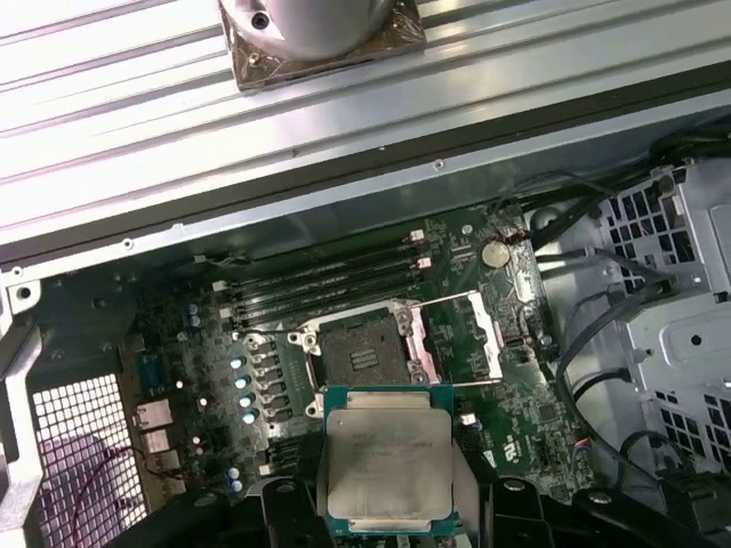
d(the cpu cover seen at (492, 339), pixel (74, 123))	0.381 m
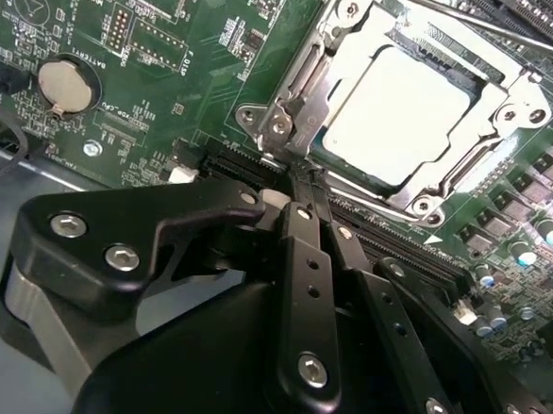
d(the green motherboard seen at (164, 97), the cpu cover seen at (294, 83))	0.052 m
